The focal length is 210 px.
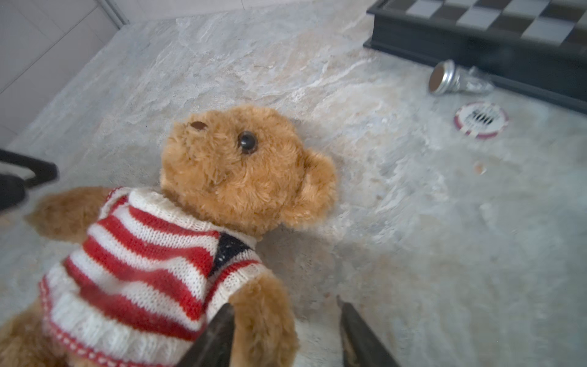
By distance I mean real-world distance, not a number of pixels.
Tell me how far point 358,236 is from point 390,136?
0.355 feet

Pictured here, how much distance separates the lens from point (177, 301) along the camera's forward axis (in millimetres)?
108

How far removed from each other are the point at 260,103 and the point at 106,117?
0.30 m

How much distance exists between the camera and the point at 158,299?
10.7cm

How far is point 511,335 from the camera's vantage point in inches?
5.20

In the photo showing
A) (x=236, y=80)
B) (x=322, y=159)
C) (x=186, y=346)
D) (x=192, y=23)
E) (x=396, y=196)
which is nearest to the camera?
(x=186, y=346)

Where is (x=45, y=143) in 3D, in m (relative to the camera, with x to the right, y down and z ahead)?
(-0.439, -0.096, 0.382)

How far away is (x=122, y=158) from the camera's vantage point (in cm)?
30.7

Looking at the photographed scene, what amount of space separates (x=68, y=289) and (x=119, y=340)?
47 mm

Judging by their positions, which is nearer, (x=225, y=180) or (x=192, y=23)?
(x=225, y=180)

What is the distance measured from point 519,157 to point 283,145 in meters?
0.20

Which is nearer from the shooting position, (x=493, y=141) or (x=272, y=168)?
(x=272, y=168)

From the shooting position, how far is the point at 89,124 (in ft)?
1.23

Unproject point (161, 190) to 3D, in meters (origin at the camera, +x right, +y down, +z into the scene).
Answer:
(-0.090, -0.005, 0.152)

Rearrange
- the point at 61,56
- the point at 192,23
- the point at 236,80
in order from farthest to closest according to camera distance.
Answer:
the point at 61,56 → the point at 192,23 → the point at 236,80

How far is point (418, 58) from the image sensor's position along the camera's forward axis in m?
0.25

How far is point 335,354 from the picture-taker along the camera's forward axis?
14.9 centimetres

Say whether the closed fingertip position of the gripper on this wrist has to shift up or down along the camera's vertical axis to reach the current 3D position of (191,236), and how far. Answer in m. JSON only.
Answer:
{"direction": "up", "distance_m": 0.028}

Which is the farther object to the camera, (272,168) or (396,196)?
(396,196)

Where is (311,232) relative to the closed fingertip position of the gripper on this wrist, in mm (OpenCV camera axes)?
(28, -20, 97)

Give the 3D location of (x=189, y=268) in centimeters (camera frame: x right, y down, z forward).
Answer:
(-5.1, 3.6, 11.3)

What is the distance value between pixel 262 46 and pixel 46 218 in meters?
0.35

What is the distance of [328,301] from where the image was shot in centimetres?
16.4

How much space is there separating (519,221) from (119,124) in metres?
0.52

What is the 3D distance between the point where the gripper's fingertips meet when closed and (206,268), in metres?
0.05

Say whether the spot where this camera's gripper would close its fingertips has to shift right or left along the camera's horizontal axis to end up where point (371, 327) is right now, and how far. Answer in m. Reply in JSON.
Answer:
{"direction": "right", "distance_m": 0.066}

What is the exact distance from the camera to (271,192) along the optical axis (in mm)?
151
